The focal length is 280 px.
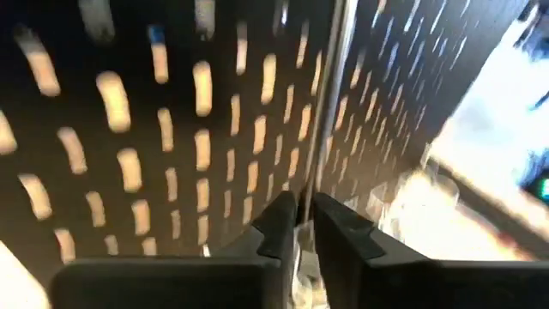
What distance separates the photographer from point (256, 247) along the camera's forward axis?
0.210 ft

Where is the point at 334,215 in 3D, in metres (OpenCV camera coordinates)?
(0.017, 0.017, 0.082)

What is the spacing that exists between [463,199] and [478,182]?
0.08 metres

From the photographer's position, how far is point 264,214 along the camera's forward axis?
3.31 inches

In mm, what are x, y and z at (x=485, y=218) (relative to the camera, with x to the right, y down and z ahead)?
(465, 134, 615)

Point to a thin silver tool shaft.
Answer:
[322, 120]

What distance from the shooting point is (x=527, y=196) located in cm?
68.8

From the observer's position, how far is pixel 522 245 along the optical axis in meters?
0.57

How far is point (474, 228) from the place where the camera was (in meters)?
0.58

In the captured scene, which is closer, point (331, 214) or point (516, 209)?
point (331, 214)

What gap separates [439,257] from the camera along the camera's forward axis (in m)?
0.51

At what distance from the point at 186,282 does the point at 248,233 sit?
3.6cm

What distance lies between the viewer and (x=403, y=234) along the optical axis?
53.5 cm

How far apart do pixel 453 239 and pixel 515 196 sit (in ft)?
0.90

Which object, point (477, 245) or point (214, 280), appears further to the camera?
point (477, 245)

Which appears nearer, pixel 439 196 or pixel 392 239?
pixel 392 239

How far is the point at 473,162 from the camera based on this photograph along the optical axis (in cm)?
75.5
